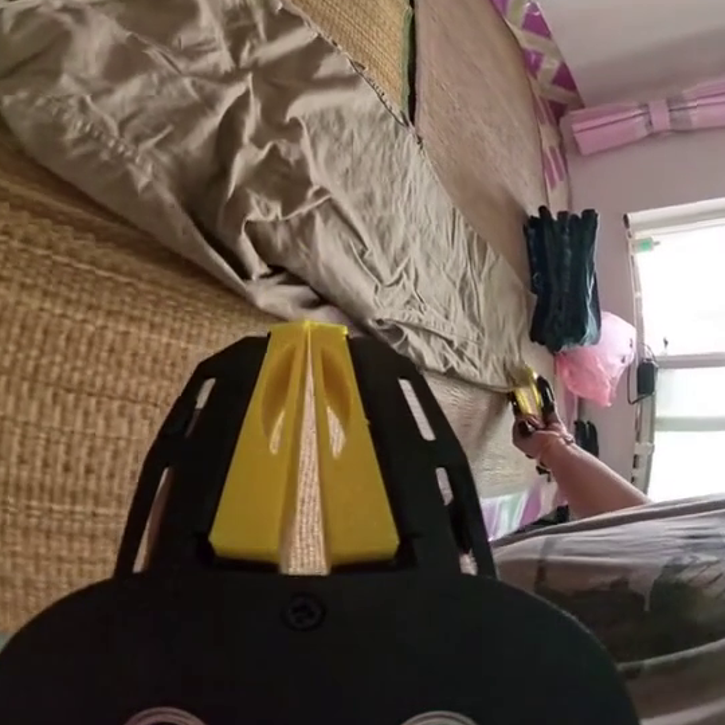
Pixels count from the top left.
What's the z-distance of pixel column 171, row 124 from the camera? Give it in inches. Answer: About 7.7 inches from the camera.
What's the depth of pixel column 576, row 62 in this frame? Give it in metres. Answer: Roughly 1.394 metres from the viewpoint.
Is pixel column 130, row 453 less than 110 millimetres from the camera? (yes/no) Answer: No
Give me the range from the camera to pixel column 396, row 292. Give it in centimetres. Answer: Close to 45.2 centimetres.
